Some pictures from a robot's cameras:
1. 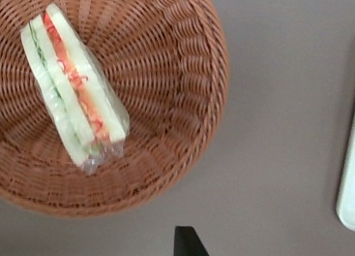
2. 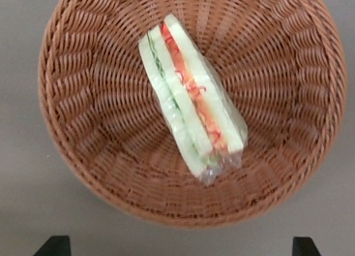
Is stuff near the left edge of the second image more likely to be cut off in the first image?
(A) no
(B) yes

B

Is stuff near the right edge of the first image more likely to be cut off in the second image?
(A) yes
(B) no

A

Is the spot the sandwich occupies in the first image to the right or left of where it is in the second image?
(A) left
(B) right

A

